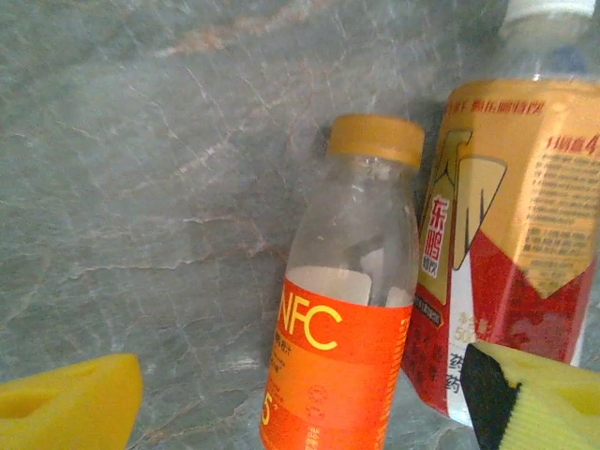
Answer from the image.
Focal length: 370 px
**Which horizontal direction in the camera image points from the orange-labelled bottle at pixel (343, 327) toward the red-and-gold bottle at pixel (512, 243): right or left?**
right

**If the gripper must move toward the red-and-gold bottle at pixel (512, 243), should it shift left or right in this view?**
right

